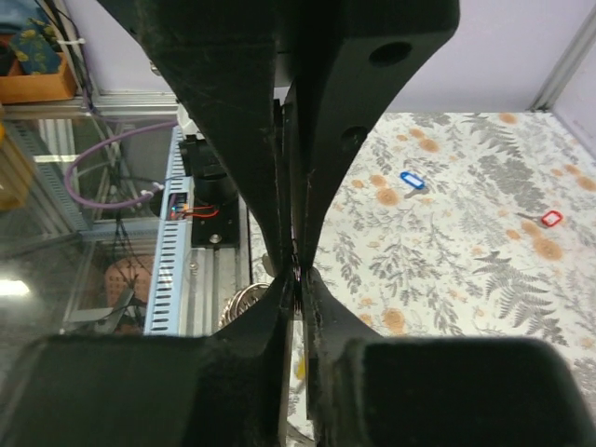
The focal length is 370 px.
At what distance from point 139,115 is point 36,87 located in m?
0.179

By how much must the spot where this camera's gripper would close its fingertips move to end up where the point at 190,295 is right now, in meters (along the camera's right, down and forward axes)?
(-0.144, 0.070, 0.324)

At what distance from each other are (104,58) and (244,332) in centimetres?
78.0

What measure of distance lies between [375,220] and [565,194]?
14.88 inches

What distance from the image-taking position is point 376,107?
86 millimetres

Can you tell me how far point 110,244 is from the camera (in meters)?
0.513

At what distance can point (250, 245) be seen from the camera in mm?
536

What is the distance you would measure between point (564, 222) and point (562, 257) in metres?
0.085

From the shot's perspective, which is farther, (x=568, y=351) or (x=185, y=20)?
(x=568, y=351)

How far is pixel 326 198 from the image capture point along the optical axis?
119 millimetres

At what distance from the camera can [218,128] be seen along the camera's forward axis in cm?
8.4

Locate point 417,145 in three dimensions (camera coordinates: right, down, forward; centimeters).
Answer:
(22.7, -16.0, 71.1)

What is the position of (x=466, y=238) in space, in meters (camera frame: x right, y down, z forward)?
(0.260, 0.018, 0.573)

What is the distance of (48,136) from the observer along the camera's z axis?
2.111 feet

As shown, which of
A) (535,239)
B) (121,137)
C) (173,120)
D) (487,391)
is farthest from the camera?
(173,120)

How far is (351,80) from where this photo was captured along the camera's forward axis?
0.074 metres

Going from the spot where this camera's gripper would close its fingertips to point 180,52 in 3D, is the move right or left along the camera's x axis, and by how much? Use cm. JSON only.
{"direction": "left", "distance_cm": 1.9}

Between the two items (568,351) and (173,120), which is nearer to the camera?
(568,351)

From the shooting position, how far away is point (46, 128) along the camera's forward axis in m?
0.657

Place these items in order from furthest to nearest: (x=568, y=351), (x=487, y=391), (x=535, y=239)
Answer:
(x=535, y=239) → (x=568, y=351) → (x=487, y=391)

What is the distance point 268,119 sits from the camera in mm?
84

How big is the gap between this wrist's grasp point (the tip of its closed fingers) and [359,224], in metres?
0.434

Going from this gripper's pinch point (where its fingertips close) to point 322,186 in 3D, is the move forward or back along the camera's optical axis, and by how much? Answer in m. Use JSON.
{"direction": "back", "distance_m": 0.036}

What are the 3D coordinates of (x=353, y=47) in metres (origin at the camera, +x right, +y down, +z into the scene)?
(0.009, -0.031, 0.063)

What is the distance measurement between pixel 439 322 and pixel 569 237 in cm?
30.5

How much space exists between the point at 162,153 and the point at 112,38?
23.4 cm

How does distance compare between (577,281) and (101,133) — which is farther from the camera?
(101,133)
